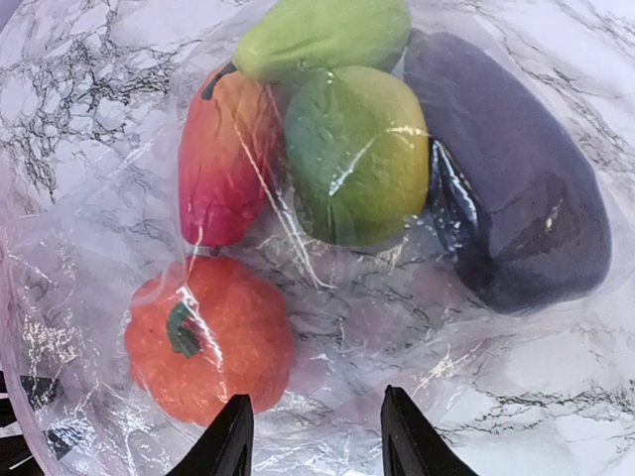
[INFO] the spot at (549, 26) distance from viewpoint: 172 millimeters
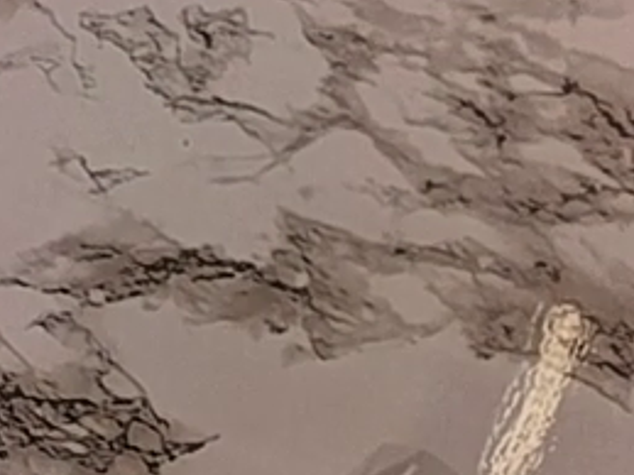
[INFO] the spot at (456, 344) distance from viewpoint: 237 millimeters
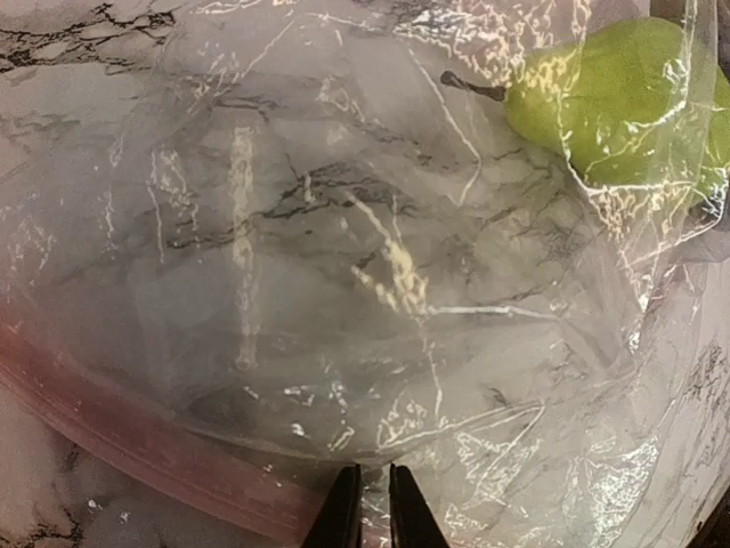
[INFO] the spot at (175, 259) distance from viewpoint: 80 millimeters
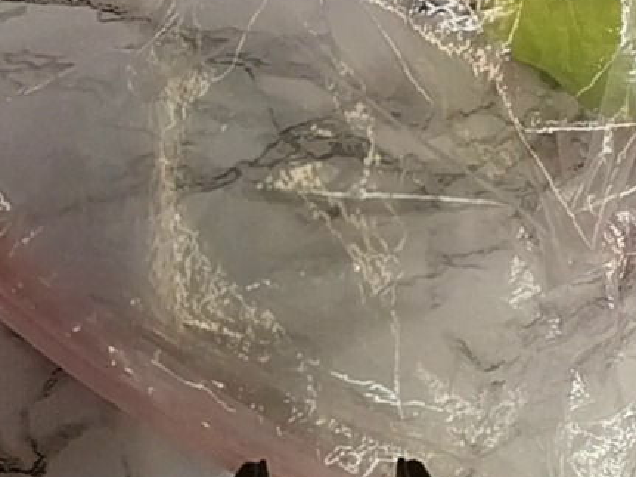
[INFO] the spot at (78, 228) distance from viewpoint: 113 millimeters
